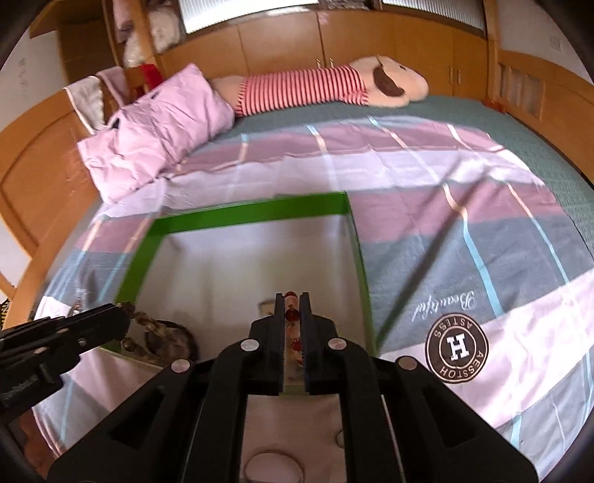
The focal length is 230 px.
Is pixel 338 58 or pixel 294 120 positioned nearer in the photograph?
pixel 294 120

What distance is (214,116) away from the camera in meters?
0.654

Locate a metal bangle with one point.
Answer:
[273, 464]

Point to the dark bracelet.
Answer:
(145, 325)

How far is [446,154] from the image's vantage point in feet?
1.396

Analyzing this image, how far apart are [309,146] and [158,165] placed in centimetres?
44.4

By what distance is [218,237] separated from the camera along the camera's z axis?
31.8 cm

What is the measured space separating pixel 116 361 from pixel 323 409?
284mm

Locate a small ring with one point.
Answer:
[340, 438]

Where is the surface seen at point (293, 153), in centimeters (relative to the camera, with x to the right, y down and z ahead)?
(0.0, -20.9, 51.2)

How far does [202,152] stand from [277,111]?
37.4 centimetres

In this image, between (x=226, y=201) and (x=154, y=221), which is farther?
(x=226, y=201)

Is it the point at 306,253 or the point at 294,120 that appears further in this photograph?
the point at 294,120

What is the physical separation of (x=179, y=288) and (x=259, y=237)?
0.454 feet

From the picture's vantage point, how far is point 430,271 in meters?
0.236

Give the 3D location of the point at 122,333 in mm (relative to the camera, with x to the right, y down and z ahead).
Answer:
(-107, 57, 105)

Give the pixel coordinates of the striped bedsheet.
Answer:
(426,167)

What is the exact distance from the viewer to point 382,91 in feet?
2.240

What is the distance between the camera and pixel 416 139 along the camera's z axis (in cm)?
49.0

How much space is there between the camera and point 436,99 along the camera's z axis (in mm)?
796

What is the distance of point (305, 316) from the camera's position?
0.335 ft
